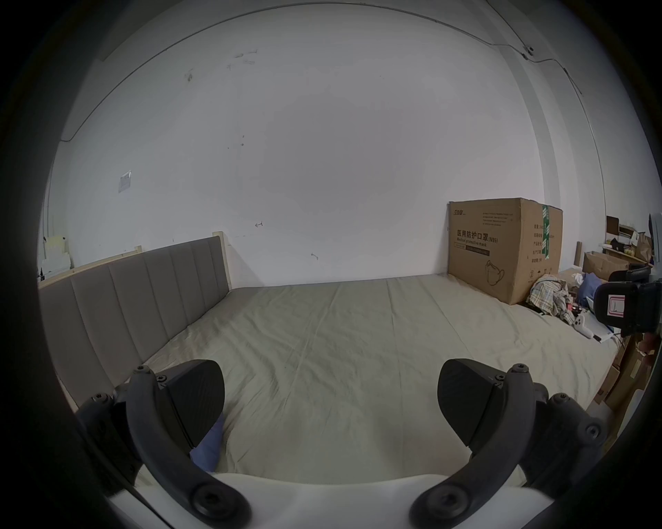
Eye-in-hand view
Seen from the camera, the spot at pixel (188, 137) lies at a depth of 97.3 cm.
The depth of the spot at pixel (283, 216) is 115.1 cm.
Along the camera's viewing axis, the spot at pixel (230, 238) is 116.3 cm out.
